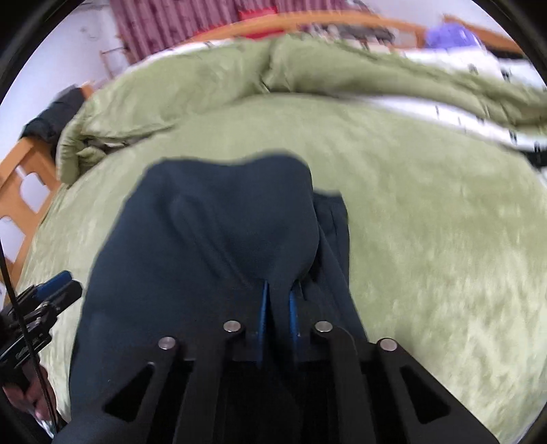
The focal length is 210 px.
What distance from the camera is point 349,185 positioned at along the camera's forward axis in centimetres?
22.7

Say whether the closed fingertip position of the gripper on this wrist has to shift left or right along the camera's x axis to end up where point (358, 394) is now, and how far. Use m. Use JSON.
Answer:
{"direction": "right", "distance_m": 0.023}

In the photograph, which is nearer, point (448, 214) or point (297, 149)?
point (448, 214)

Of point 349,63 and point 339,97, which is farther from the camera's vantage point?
point 339,97

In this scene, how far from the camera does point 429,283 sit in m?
0.144

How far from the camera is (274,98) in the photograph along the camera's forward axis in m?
0.431

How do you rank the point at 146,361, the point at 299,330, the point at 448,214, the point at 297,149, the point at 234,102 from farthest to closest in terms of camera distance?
the point at 234,102, the point at 297,149, the point at 448,214, the point at 299,330, the point at 146,361

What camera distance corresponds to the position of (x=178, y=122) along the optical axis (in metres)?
0.479

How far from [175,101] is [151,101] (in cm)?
9.5

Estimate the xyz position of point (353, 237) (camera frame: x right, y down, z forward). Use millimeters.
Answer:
(70, 4, 188)

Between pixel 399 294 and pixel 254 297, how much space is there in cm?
12.1

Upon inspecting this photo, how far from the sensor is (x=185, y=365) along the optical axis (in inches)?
2.46

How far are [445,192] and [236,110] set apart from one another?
44.9 cm

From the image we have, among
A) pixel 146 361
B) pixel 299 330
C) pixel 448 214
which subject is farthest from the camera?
pixel 448 214

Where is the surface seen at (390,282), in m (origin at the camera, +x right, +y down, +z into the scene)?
(0.094, 0.041, 0.155)

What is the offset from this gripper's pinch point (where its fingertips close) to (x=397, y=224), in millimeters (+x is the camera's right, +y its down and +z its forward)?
(117, -45, 56)

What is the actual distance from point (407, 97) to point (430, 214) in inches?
12.07

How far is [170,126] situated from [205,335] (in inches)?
23.64

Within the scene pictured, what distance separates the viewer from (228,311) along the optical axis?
0.089 metres

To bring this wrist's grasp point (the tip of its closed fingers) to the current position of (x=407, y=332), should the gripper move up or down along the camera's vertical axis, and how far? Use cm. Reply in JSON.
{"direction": "down", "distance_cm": 4.1}

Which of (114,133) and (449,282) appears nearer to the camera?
(449,282)

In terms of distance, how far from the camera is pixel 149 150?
1.405 ft

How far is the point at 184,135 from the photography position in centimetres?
41.5

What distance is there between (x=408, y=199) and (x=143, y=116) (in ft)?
2.264

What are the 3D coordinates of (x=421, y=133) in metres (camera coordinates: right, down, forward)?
(0.247, -0.171, 0.272)

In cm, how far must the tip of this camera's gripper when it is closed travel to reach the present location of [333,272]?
4.3

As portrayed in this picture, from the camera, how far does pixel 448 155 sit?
232 millimetres
